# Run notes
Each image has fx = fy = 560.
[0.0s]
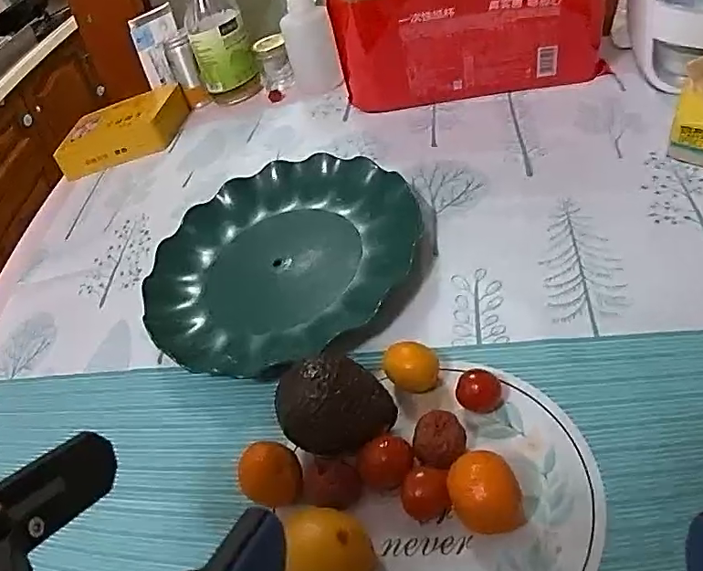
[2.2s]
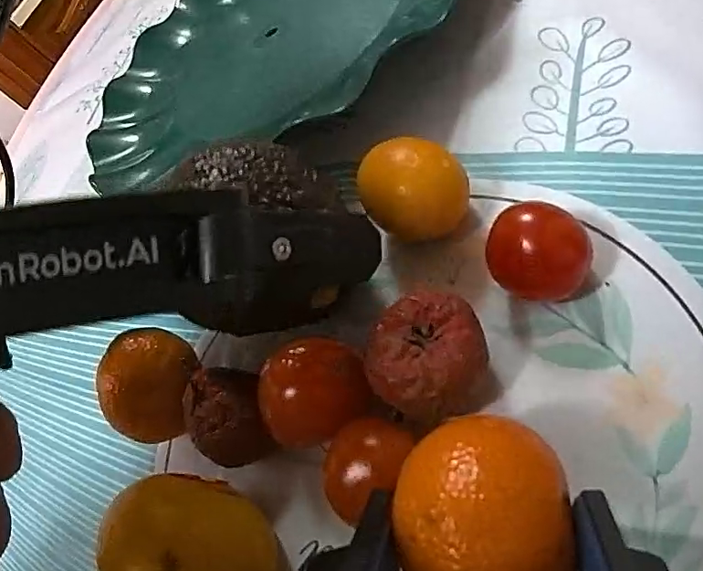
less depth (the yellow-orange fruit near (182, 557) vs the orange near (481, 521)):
The orange
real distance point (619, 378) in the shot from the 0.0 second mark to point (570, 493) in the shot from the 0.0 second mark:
9cm
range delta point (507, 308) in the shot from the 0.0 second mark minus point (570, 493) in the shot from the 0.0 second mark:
10cm
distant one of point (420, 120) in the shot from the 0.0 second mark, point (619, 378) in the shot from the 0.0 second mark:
Point (420, 120) in the shot from the 0.0 second mark
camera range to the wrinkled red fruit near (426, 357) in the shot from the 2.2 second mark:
13cm
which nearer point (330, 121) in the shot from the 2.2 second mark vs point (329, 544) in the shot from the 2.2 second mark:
Point (329, 544) in the shot from the 2.2 second mark
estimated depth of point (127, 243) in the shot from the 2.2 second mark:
8cm
